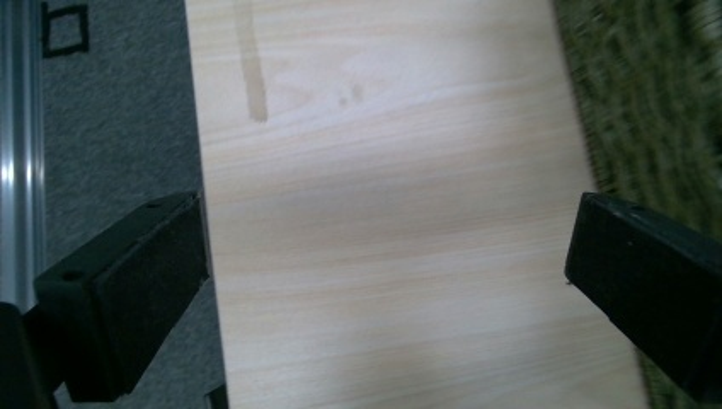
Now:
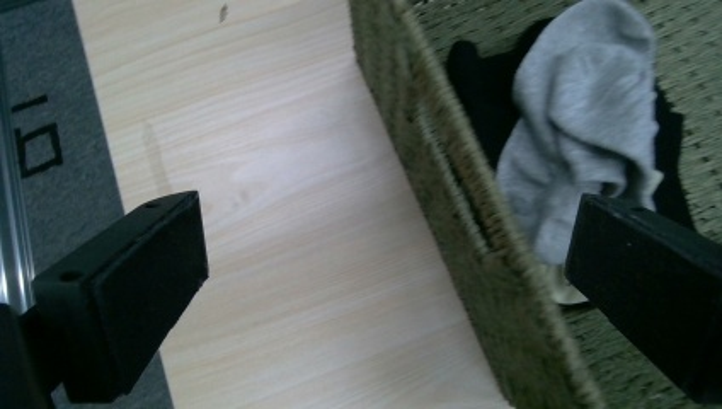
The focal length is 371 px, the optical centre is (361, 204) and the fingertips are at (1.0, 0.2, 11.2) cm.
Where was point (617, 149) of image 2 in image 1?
out of view
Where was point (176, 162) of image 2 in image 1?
[271, 30]
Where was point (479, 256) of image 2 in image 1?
out of view
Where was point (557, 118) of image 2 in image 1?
out of view
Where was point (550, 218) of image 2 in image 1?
out of view
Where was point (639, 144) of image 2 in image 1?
out of view
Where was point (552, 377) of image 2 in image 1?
out of view
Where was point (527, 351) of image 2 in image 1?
out of view
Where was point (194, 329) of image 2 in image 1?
[263, 252]
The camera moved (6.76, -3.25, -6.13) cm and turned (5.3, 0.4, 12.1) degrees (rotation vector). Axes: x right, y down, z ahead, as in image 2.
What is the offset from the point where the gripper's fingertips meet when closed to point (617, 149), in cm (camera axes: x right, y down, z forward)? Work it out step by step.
Match in image 1: out of view, so can't triangulate
Depth ≈ 17.4 cm
Right of the camera = (x - centre x) · depth / focal length = (617 - 361) · 17.4 / 371 = 12.0 cm
Down from the camera = (y - centre y) · depth / focal length = (149 - 204) · 17.4 / 371 = -2.6 cm
From the fingertips = (right, down, depth) - fingertips = (12.0, -2.6, 17.4) - (1.0, 0.2, 11.2) = (11.0, -2.8, 6.2) cm
Is that point where the fingertips would close? no
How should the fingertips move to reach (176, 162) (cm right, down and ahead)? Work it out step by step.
Match in image 1: (271, 30)
Lens distortion: small
With the camera's turn undone = (271, 30) rotated by (-5.3, -0.4, -12.1) degrees = (242, 92)
Disparity in y = 92 - 162 = -70 px
Pixels from centre = 92 - 204 = -112 px
Depth = (focal length · move down - pixels from centre · move ahead) / disparity = (371 · (-3.25) - (-112) · (-6.13)) / (-70) = (-1205.75 - 686.56) / (-70) = -1892.31 / (-70) = 27.0 cm
Right of the camera = (x - centre x) · depth / focal length = (176 - 361) · 27.0 / 371 = -13.5 cm
Down from the camera = (y - centre y) · depth / focal length = (162 - 204) · 27.0 / 371 = -3.1 cm
From the fingertips = (right, down, depth) - fingertips = (-13.5, -3.1, 27.0) - (1.0, 0.2, 11.2) = (-14.5, -3.3, 15.8) cm
Is that point where the fingertips would close? no
